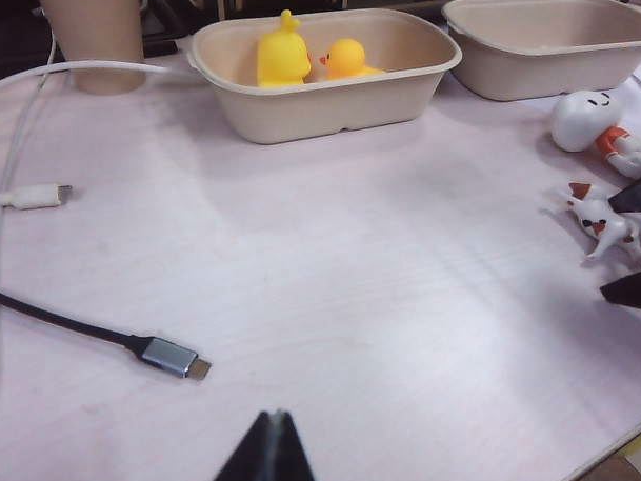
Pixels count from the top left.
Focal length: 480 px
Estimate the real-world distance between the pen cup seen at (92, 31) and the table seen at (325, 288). Roughly 0.245 m
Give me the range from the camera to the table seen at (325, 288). Roughly 0.240 m
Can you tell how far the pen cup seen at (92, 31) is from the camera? Roughly 0.326 m
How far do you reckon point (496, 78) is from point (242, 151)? Roughly 0.204 m
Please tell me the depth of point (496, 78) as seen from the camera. Roughly 0.368 m
